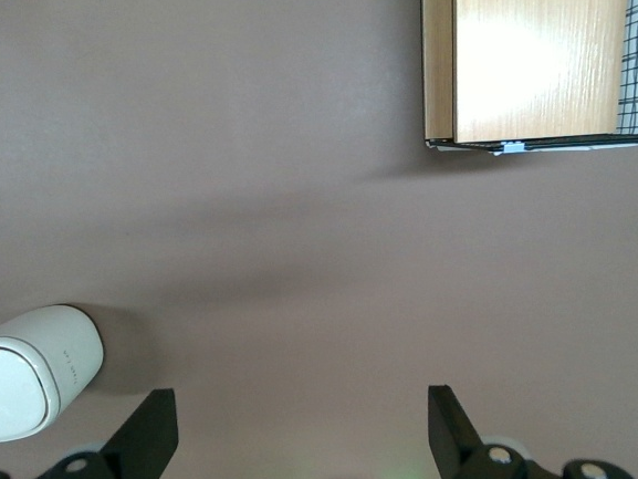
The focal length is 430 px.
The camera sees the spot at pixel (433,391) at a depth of 14.3 cm.
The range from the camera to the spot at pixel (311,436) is 66.7 cm.
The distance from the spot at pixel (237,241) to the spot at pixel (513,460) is 53.3 cm.
